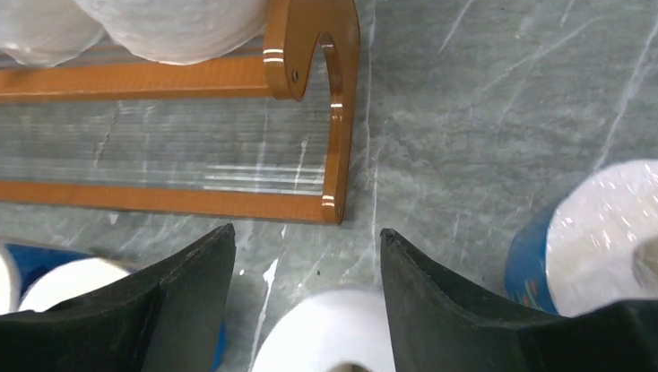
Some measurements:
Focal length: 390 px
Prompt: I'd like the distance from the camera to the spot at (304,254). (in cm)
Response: Around 32.8cm.

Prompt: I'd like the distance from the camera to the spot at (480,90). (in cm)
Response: Around 33.2cm.

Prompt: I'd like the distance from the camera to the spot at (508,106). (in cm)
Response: Around 32.3cm.

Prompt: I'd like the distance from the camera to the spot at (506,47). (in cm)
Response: Around 33.7cm.

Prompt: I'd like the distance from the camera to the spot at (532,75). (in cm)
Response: Around 32.5cm.

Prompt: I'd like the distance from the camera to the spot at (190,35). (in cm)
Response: Around 18.6cm.

